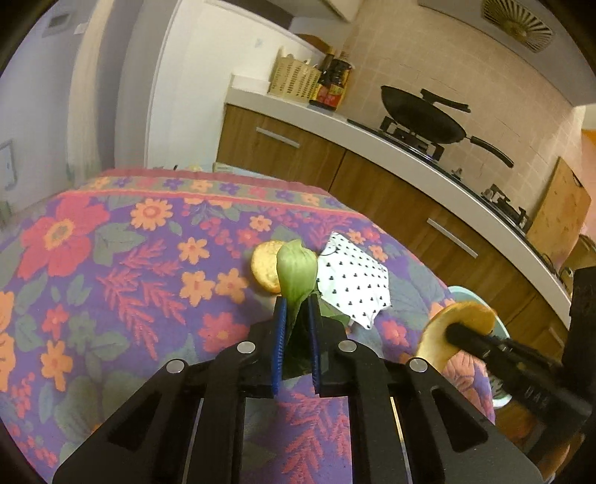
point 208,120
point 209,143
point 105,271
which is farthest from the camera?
point 209,143

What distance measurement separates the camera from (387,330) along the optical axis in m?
0.185

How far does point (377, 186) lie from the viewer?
0.467m

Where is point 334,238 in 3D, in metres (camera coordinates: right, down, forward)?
(0.034, -0.007, 0.210)

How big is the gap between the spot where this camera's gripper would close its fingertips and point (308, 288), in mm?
14

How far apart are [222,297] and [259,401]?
3.23 inches

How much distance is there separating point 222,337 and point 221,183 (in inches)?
8.51

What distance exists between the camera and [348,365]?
7.3cm

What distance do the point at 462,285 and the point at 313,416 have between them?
19.51 inches

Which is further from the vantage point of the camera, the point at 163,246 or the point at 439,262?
the point at 439,262

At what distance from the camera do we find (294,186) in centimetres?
34.4

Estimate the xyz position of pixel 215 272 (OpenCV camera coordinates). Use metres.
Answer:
(-0.068, 0.022, 0.180)

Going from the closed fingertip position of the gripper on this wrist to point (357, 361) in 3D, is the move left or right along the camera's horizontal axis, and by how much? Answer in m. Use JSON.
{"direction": "right", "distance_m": 0.021}

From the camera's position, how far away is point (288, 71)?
58.0cm

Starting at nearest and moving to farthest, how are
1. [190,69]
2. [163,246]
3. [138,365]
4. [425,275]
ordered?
1. [138,365]
2. [163,246]
3. [425,275]
4. [190,69]

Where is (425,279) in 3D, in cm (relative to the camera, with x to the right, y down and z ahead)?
(16.4, 4.3, 26.2)

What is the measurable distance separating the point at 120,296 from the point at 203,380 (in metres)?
0.119

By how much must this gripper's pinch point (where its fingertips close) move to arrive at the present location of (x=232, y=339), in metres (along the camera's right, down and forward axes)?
(-0.044, 0.028, 0.011)

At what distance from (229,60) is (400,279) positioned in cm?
67.4

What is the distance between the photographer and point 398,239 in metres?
0.490

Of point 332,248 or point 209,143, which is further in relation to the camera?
point 209,143

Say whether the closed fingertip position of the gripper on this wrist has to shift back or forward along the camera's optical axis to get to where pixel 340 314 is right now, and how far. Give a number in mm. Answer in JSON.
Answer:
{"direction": "forward", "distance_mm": 37}

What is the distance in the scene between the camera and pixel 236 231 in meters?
0.226

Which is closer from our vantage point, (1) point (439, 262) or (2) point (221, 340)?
(2) point (221, 340)

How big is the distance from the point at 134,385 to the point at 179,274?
9.7 cm

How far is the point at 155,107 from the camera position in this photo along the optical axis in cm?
38.8

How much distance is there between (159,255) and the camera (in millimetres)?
172
